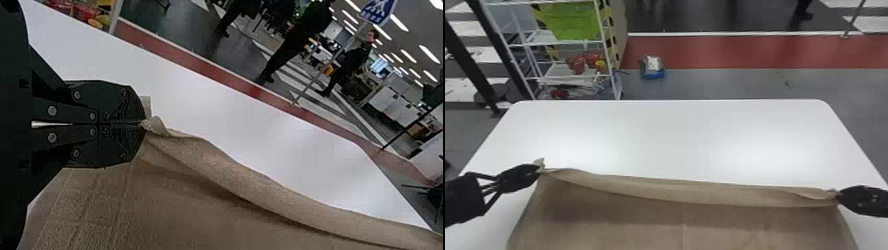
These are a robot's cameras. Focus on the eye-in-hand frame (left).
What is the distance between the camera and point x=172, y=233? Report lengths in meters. 0.245 m
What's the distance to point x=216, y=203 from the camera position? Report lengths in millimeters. 308 mm
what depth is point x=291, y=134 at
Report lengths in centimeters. 64.2 cm
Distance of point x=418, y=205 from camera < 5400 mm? yes
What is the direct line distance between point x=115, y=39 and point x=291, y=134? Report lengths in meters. 0.505 m
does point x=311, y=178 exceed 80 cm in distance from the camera no
